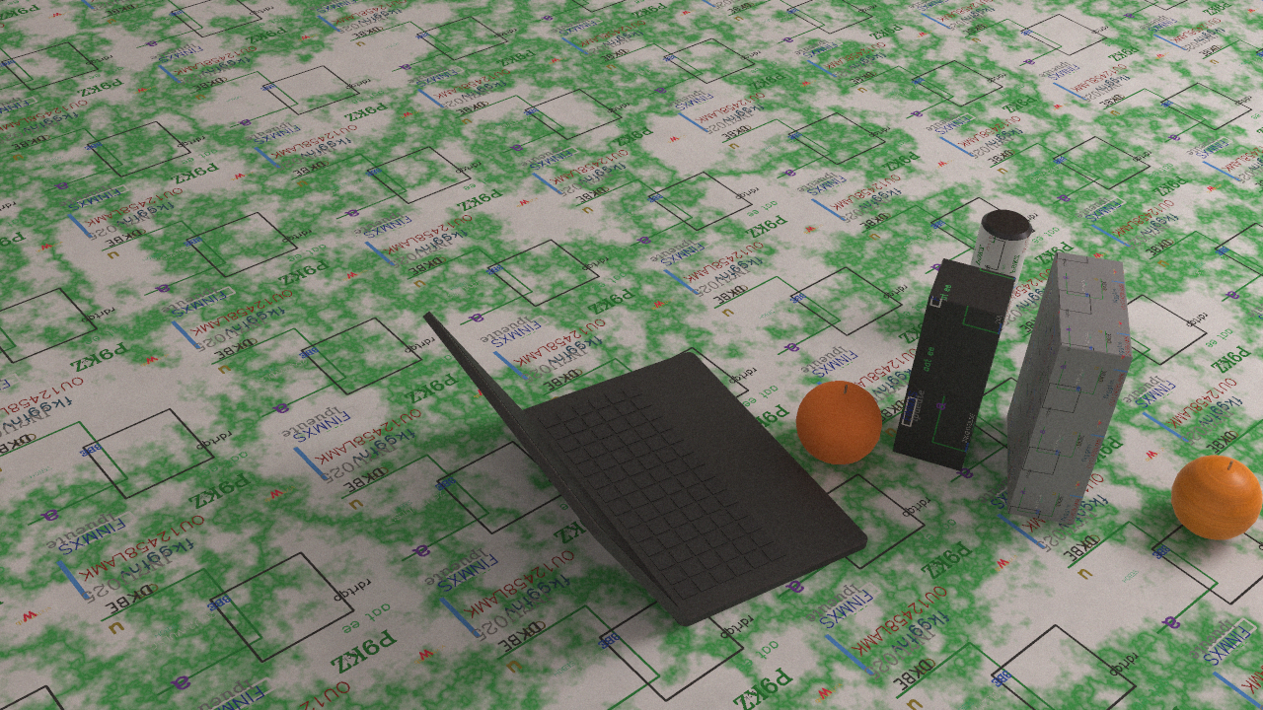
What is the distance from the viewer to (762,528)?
143.0 centimetres

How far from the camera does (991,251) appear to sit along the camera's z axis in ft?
5.31

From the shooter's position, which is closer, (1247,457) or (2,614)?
(2,614)

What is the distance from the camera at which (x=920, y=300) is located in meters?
1.73

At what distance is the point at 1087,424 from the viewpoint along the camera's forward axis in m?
1.40

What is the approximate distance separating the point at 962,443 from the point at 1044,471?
90 mm

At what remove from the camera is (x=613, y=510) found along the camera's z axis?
143.4cm

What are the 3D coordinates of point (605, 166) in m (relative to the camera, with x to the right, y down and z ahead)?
(-0.032, -0.230, 1.895)

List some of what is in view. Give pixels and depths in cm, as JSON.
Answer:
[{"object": "laptop", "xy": [678, 482], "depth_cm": 146.8}]

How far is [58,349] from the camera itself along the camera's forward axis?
157.5 cm

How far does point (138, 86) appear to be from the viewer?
1.97m

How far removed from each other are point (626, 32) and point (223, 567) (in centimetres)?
107.1

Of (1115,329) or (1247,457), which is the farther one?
(1247,457)

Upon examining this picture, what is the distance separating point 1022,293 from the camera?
1.75m

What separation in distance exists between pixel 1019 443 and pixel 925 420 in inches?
3.58

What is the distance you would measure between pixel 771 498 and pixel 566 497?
0.977ft

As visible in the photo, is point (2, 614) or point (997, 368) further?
point (997, 368)

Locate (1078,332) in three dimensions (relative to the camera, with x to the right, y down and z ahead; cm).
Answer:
(39.2, -1.9, 136.2)
